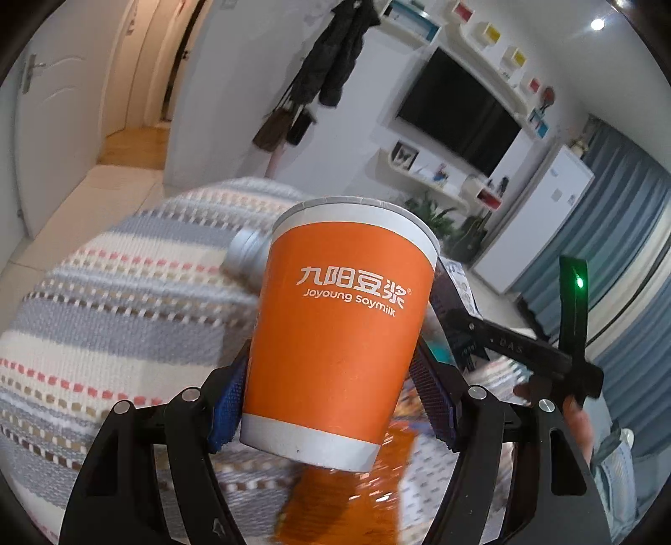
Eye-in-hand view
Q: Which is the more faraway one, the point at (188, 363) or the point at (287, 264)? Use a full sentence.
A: In terms of distance to the camera, between the point at (188, 363) and the point at (287, 264) the larger belongs to the point at (188, 363).
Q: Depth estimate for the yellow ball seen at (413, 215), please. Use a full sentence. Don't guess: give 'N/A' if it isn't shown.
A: N/A
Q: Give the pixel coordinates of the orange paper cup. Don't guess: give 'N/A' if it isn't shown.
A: (340, 331)
